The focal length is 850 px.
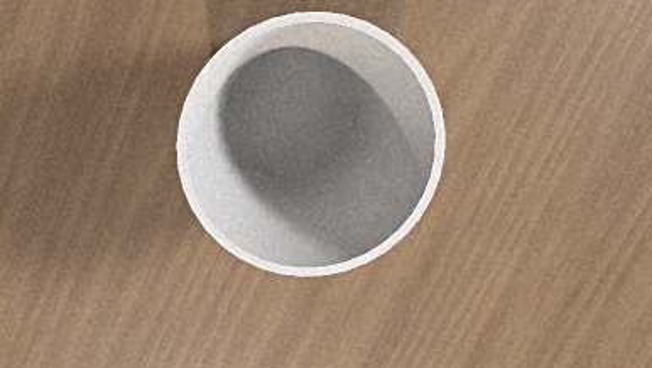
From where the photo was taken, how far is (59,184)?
34.3cm

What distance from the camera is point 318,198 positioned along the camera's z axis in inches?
12.98

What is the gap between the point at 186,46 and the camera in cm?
33.7

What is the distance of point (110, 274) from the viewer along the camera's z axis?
35.4cm

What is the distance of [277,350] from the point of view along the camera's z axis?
37.1 cm
